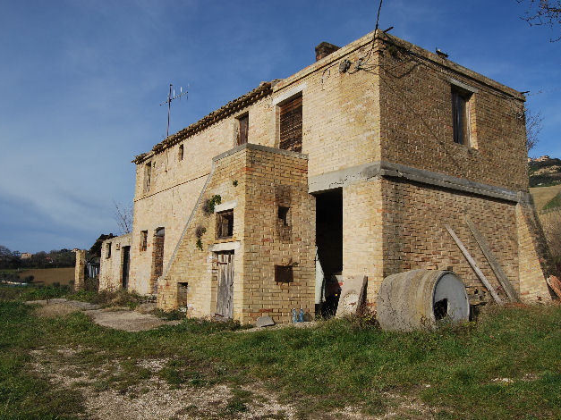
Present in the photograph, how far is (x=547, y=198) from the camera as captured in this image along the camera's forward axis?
1781 inches

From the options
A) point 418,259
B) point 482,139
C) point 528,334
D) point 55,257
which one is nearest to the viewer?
point 528,334

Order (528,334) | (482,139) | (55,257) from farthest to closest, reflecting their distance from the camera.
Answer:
(55,257) → (482,139) → (528,334)

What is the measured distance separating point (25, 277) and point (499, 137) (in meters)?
32.9

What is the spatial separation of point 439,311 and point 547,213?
96.9 ft

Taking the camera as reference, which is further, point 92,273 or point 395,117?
point 92,273

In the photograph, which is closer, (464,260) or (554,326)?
(554,326)

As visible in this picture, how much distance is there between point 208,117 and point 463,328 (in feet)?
34.5

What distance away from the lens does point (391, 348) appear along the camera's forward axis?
6.25 meters

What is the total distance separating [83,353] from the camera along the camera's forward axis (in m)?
7.53

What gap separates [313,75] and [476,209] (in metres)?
5.09

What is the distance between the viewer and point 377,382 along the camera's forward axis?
5.12m

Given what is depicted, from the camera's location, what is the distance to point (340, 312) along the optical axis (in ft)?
27.5

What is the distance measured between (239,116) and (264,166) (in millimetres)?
4222

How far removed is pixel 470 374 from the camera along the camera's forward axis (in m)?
4.98

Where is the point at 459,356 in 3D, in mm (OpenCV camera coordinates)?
(2407, 1968, 5813)

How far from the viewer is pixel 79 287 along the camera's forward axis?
22.1m

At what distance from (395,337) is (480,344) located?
122 centimetres

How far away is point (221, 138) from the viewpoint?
46.4ft

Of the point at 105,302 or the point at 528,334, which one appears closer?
the point at 528,334

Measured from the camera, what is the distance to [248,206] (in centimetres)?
948

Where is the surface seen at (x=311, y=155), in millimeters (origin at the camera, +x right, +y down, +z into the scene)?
(754, -1328, 10409)

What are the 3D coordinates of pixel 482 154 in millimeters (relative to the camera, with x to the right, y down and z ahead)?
(5034, -1393, 10759)
